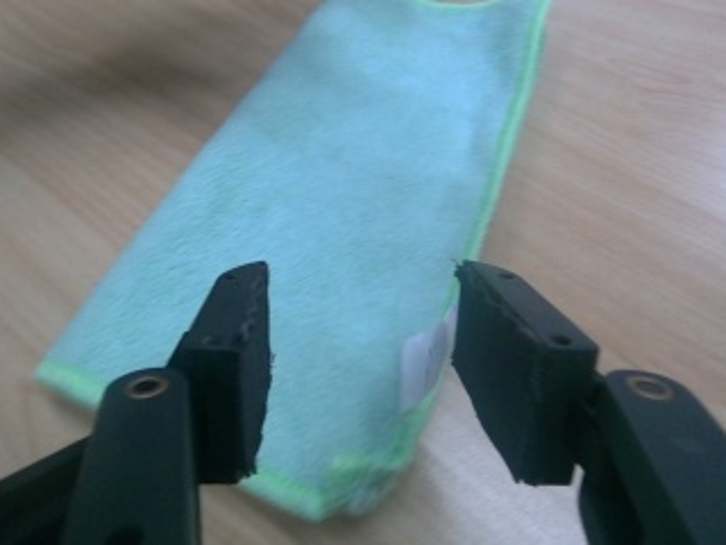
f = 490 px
Input: At what distance from the camera does the point at x=493, y=244 appear? (Unit: cm)
Output: 19 centimeters
Input: I need the depth offset of the point at x=116, y=110 relative to the point at x=12, y=312, please. (Unit: cm)
Output: 7 centimeters
Input: Between the point at x=620, y=294 and the point at x=114, y=23, which is at greater depth?
Output: the point at x=114, y=23
Input: As seen in the photo, which lies farther from the camera: the point at x=649, y=459 or the point at x=123, y=228?
Output: the point at x=123, y=228
